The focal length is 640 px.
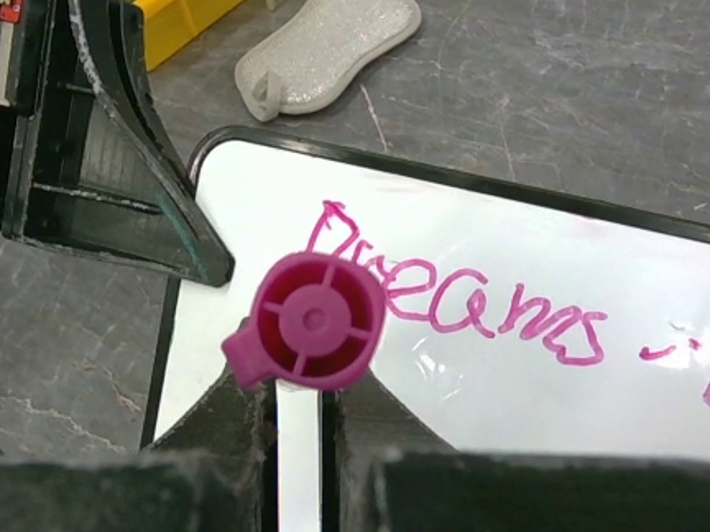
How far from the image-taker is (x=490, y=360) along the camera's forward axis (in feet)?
0.72

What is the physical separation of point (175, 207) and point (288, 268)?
0.17m

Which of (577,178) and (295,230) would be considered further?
(577,178)

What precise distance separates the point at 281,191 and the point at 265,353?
160 millimetres

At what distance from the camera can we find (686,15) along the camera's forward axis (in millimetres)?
475

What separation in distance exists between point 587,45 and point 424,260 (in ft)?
1.06

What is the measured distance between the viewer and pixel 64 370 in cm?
36.7

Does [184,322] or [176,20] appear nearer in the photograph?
[184,322]

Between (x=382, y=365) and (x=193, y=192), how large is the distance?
9.7cm

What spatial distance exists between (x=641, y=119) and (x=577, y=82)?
50 mm

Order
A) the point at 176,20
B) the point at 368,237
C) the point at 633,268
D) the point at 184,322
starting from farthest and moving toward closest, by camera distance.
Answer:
1. the point at 176,20
2. the point at 184,322
3. the point at 368,237
4. the point at 633,268

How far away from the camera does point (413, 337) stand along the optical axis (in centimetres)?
22.7

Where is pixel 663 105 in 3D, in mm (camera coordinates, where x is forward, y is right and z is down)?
(432, 201, -105)

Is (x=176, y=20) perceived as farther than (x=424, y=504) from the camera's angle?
Yes

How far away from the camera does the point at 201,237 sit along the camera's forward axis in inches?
9.38

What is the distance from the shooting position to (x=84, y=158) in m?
0.24

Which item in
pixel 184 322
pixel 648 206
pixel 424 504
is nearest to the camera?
pixel 424 504

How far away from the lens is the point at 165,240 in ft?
0.79

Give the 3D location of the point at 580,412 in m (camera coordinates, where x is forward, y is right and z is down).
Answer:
(0.214, 0.073, 0.048)

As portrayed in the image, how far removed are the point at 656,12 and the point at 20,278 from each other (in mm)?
485

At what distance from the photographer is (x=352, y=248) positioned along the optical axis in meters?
0.23

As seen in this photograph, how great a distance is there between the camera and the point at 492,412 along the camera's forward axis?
22.2 cm

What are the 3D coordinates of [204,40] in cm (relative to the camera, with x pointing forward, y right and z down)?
(51.4, -12.3, -18.4)
